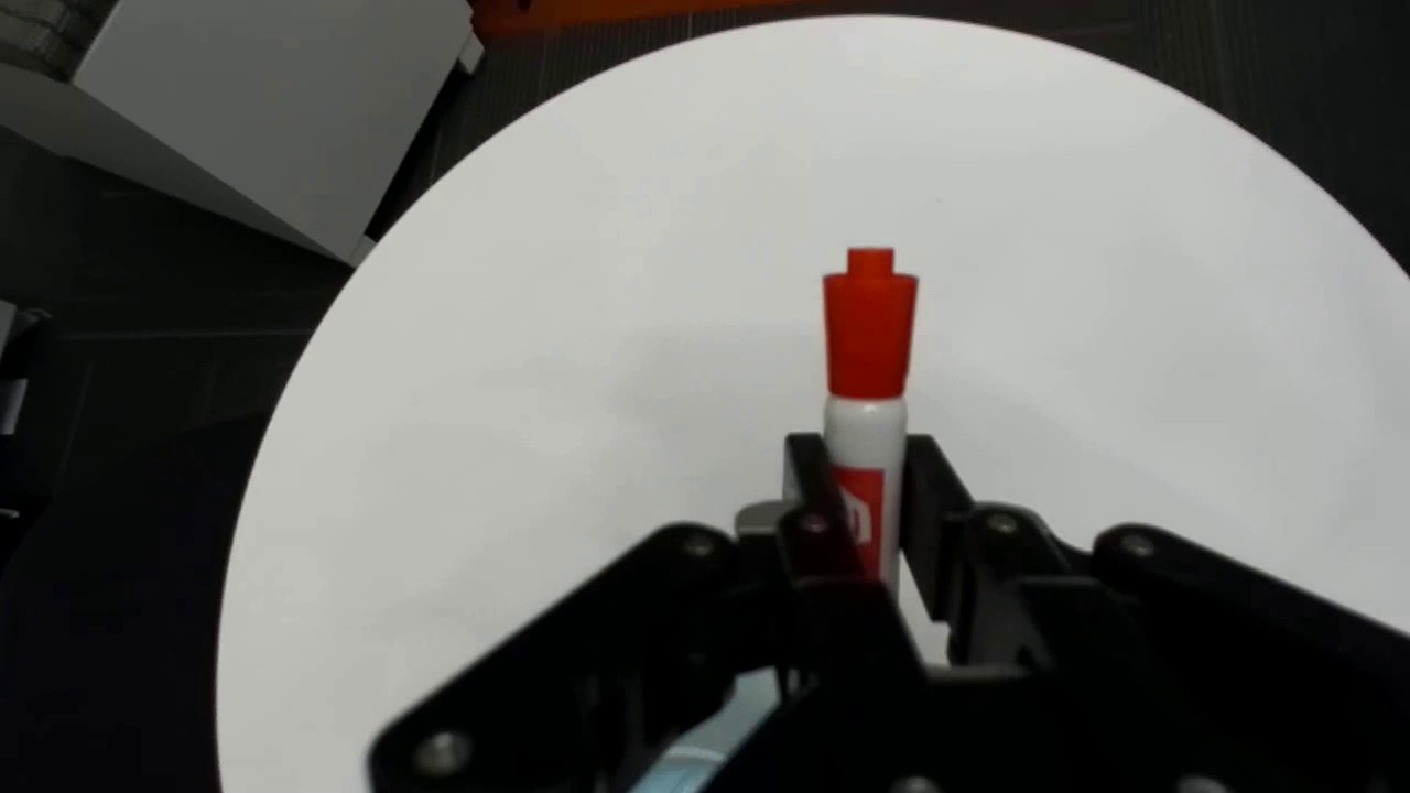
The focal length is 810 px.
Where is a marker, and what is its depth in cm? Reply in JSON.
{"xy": [868, 295], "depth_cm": 14.8}
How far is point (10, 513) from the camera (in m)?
1.26
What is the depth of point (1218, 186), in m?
0.38
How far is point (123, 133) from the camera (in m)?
0.95
